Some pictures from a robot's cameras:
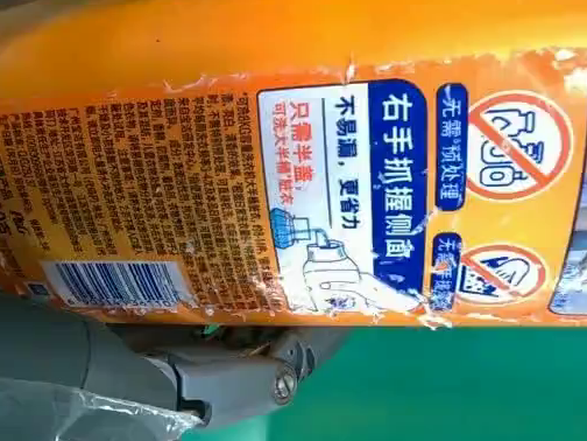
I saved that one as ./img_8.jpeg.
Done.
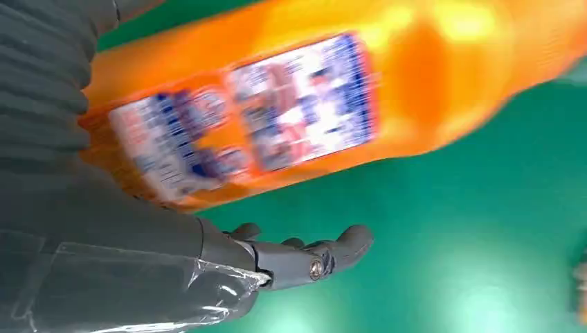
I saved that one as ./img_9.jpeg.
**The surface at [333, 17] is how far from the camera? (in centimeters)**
11.3

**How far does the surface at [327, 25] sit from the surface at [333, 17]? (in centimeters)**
0.4

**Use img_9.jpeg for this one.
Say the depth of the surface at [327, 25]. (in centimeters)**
11.3

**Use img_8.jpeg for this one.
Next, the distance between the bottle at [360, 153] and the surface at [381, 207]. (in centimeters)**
1.2

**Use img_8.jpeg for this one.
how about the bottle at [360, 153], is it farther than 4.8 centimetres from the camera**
yes

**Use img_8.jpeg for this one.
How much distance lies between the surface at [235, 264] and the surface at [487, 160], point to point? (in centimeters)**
5.2

